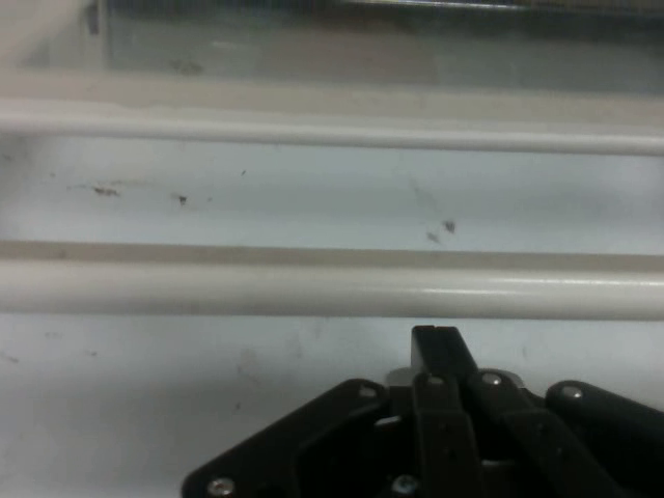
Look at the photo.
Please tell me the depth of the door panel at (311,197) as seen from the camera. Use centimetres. About 30.7 centimetres.
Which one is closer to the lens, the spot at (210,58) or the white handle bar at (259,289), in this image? The white handle bar at (259,289).
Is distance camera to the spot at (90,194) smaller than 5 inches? Nope.
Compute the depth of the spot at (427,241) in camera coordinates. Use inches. About 11.7 inches.
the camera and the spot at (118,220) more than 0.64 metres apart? Nope.
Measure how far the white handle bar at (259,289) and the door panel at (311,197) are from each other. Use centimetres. About 14.9 centimetres.
